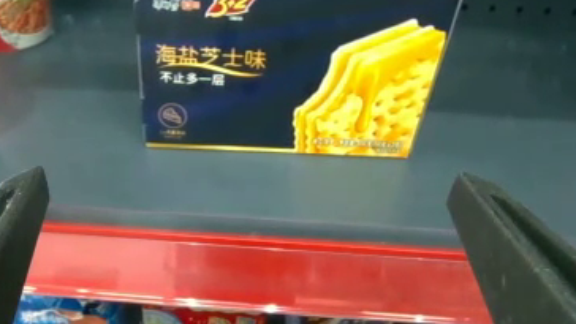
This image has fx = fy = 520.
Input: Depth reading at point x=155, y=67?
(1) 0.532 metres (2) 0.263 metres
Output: 2
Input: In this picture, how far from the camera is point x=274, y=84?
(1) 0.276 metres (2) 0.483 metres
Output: 1
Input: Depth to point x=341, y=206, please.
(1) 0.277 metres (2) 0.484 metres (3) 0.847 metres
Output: 1
